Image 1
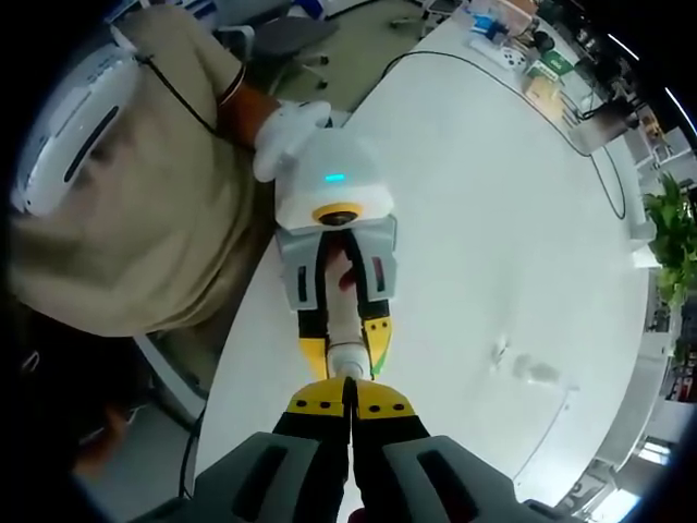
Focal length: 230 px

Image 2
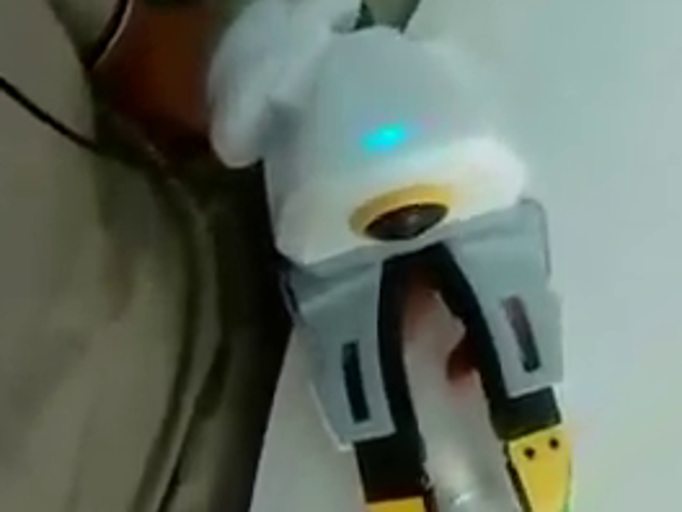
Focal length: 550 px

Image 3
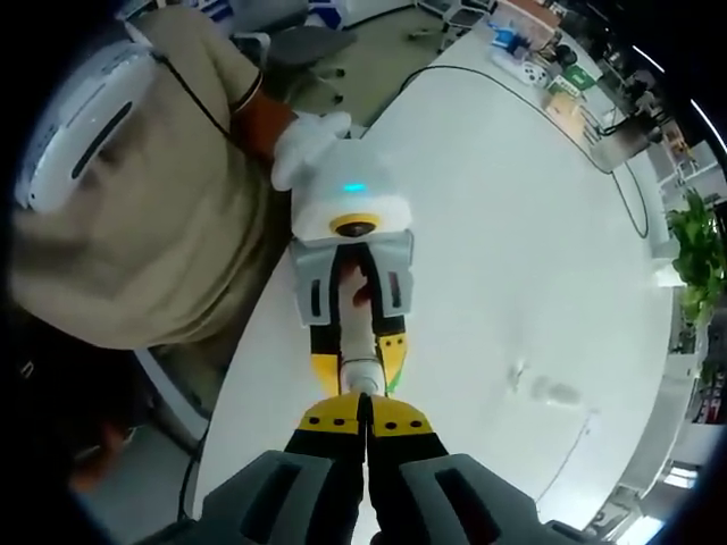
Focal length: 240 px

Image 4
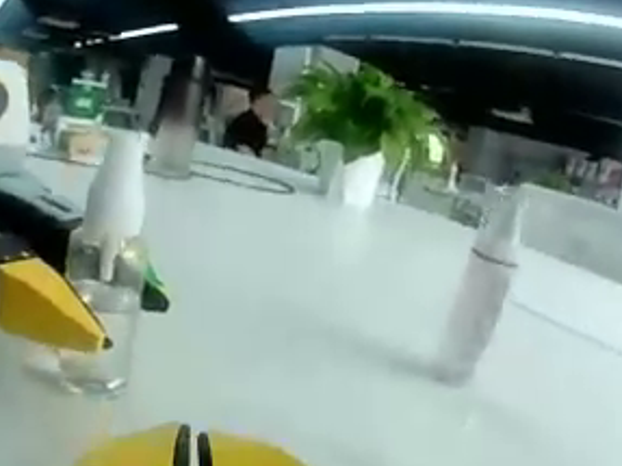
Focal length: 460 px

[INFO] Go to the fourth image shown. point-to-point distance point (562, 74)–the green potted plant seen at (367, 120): 497.3 centimetres
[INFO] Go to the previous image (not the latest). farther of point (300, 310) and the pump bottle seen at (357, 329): the pump bottle seen at (357, 329)
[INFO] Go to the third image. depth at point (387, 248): 17.8 centimetres
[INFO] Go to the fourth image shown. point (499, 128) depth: 541.9 centimetres
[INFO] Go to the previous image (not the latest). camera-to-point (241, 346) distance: 22.1 centimetres
